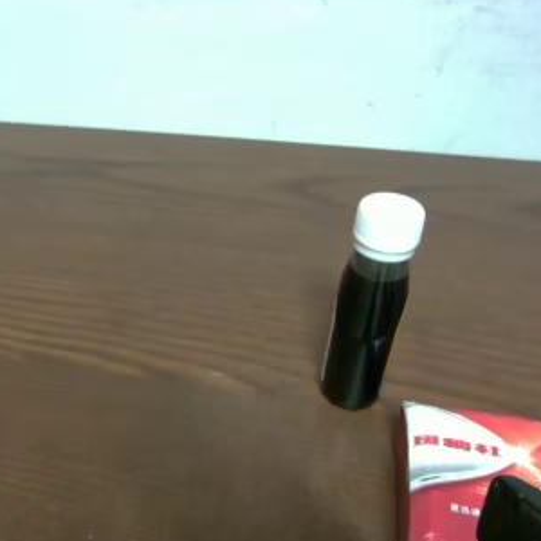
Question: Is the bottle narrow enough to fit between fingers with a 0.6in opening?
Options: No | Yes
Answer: No

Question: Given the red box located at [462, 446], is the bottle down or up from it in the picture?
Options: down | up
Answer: up

